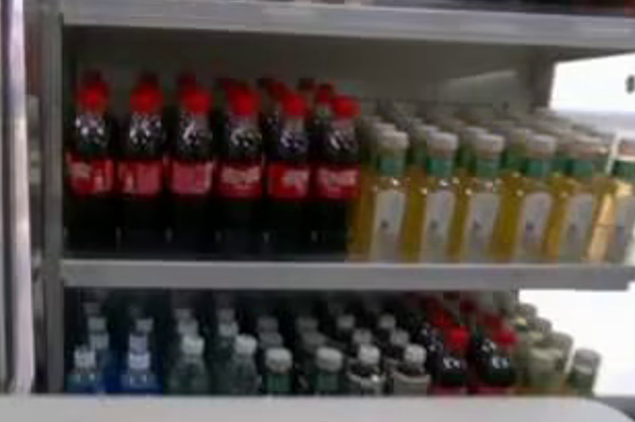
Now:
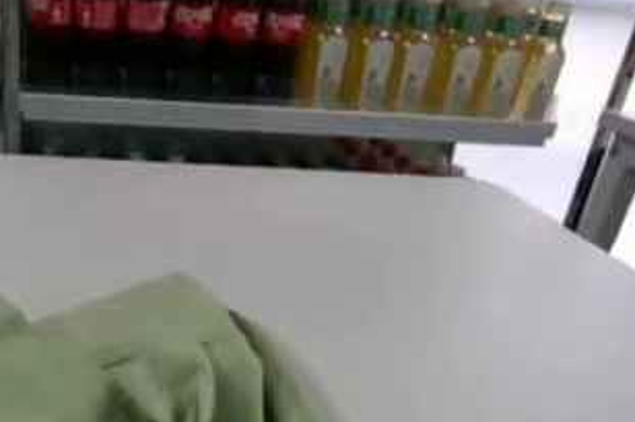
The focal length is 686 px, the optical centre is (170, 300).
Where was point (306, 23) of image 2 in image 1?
[359, 177]
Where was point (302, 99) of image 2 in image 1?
[359, 254]
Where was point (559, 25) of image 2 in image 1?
[634, 165]
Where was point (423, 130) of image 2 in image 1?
[492, 280]
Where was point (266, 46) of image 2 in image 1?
[318, 202]
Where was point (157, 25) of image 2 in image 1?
[203, 188]
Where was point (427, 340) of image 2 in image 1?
out of view
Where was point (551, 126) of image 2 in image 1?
out of view
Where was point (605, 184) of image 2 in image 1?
out of view
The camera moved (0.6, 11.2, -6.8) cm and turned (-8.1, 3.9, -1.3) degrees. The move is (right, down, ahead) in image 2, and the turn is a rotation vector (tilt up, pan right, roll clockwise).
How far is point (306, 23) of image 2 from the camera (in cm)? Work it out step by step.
Match in image 1: (359, 177)
Lens distortion: small
With the camera's turn undone = (359, 177) rotated by (8.1, -3.9, 1.3) degrees = (319, 81)
Parallax in y = 81 - 23 = 58 px
Pixels from centre = 81 - 300 = -219 px
Depth = (focal length · move down - pixels from centre · move ahead) / parallax = (686 · 11.2 - (-219) · (-6.8)) / 58 = (7683.2 - 1489.2) / 58 = 6194 / 58 = 106.8 cm
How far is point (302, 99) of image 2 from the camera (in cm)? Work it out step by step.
Match in image 1: (359, 254)
Lens distortion: small
With the camera's turn undone = (359, 254) rotated by (8.1, -3.9, 1.3) degrees = (315, 160)
Parallax in y = 160 - 99 = 61 px
Pixels from centre = 160 - 300 = -140 px
Depth = (focal length · move down - pixels from centre · move ahead) / parallax = (686 · 11.2 - (-140) · (-6.8)) / 61 = (7683.2 - 952) / 61 = 6731.2 / 61 = 110.3 cm
